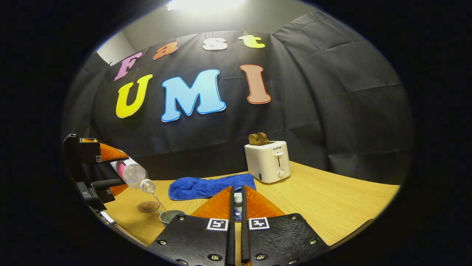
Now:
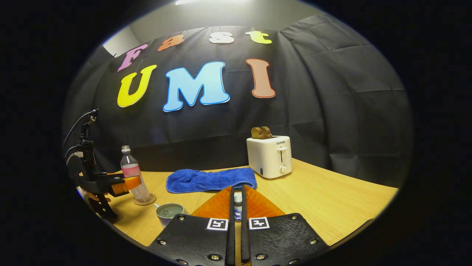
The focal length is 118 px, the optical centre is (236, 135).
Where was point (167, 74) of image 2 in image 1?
[163, 84]
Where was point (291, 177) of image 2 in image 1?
[289, 181]
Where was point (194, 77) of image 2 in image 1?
[189, 86]
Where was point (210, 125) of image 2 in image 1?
[208, 133]
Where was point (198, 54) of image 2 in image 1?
[193, 62]
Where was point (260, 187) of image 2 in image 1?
[260, 191]
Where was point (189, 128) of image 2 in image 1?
[188, 136]
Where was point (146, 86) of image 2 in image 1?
[143, 96]
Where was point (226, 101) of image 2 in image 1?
[222, 109]
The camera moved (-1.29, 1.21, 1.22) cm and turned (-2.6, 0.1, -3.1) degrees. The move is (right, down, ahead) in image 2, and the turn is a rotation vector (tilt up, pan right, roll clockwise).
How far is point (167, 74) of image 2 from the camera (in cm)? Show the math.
In image 1: (163, 84)
Lens distortion: too large to triangulate
Depth by eye ≈ 57.9 cm
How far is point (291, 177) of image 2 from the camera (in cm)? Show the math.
In image 1: (289, 181)
Lens distortion: too large to triangulate
Depth by eye ≈ 39.4 cm
